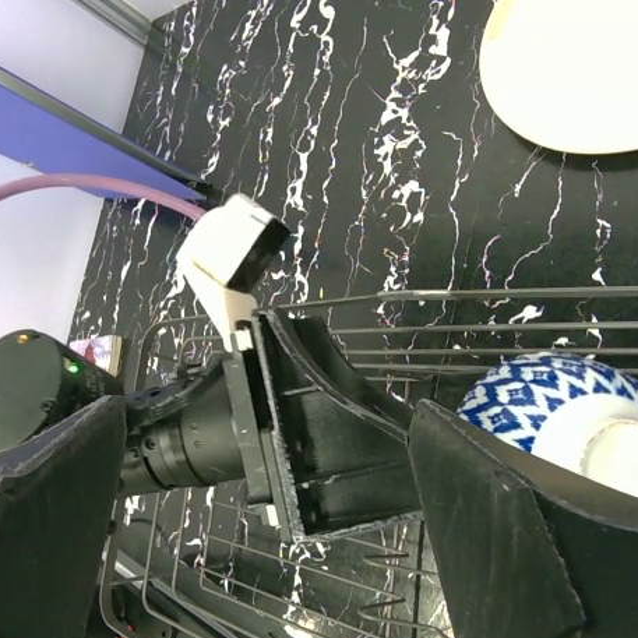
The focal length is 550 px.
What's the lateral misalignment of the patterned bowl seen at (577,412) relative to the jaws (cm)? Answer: right 13.9 cm
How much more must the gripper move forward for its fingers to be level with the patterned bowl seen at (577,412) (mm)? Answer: 49 mm
